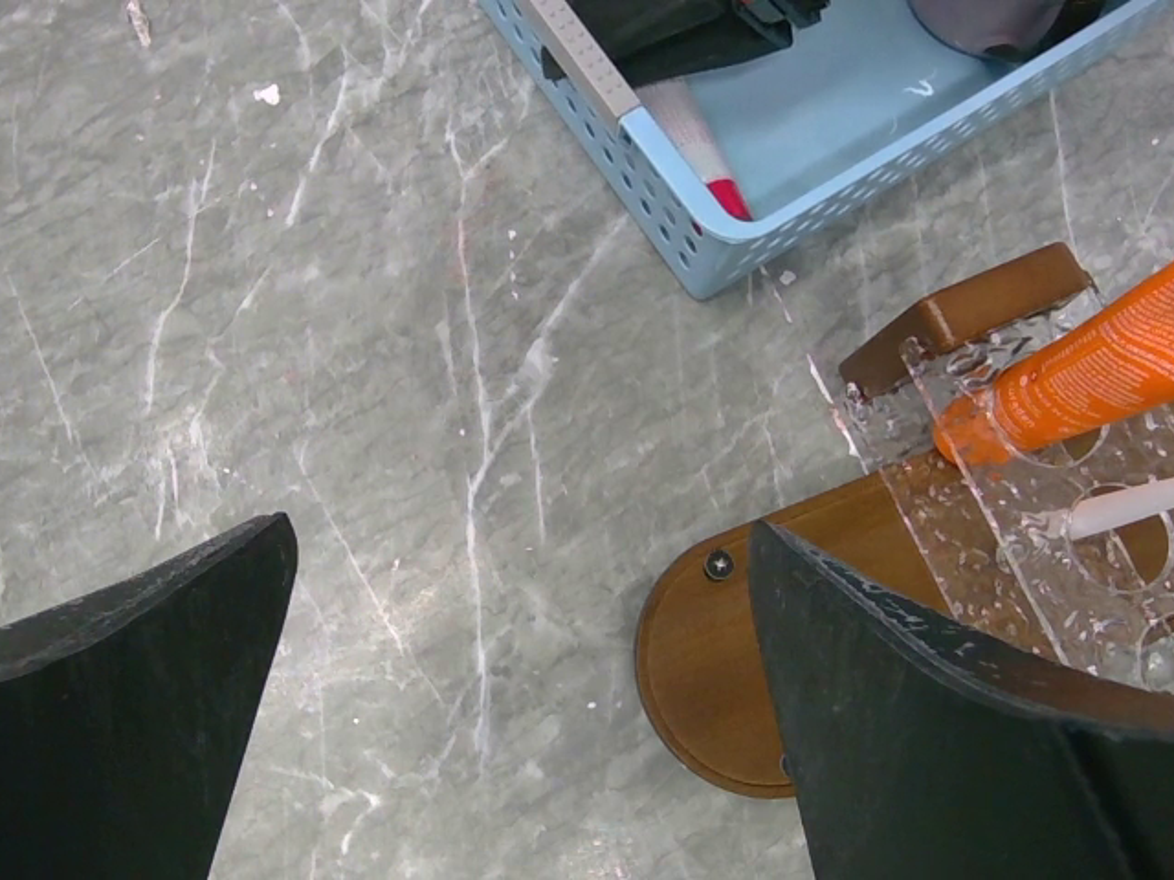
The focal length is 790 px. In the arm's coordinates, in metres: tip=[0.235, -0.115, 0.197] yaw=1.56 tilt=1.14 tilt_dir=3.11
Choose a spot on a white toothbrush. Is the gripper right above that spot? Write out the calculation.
White toothbrush: pixel (1138, 503)
Where the gripper would land: (515, 600)
Offset right in the picture ~ 0.177 m
Offset up in the picture ~ 0.022 m
Picture right, in the arm's axes = (cos(yaw), sin(yaw)) = (cos(1.56), sin(1.56)) = (0.011, 1.000)
Picture up, in the arm's axes = (-sin(yaw), cos(yaw)) = (-1.000, 0.011)
Move = offset right * picture right + offset up * picture up = 0.177 * (0.011, 1.000) + 0.022 * (-1.000, 0.011) = (-0.020, 0.177) m
Target = tip + move = (0.235, -0.115) + (-0.020, 0.177) = (0.215, 0.062) m
Distance to move = sqrt((-0.020)**2 + 0.177**2) = 0.178 m
Lined up (within 0.02 m)? 0.178 >= 0.02, so no
